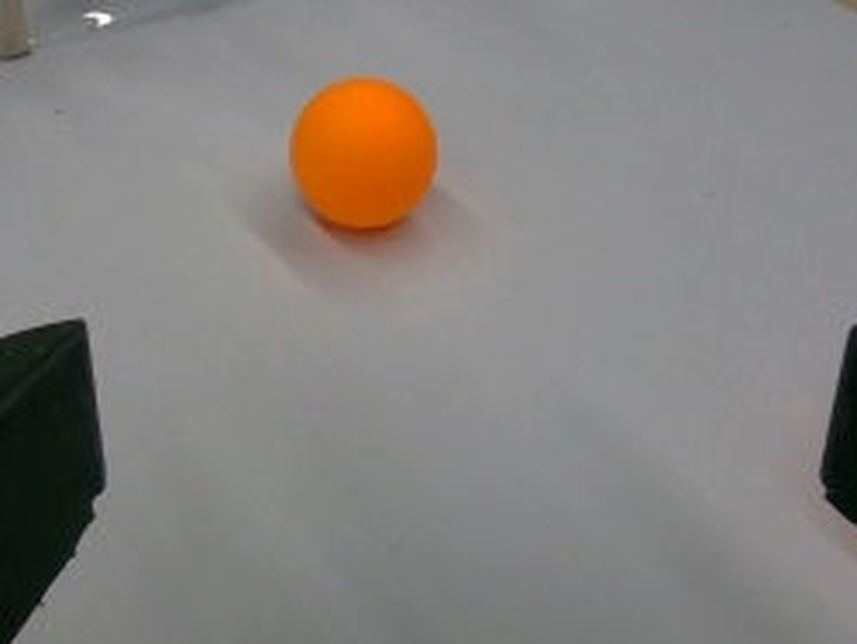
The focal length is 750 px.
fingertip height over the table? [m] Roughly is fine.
I'd estimate 0.06 m.

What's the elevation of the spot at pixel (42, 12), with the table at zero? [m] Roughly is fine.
Its height is 0.00 m.

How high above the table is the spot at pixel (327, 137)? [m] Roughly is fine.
It's 0.03 m up.

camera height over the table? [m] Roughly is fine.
It's 0.14 m up.

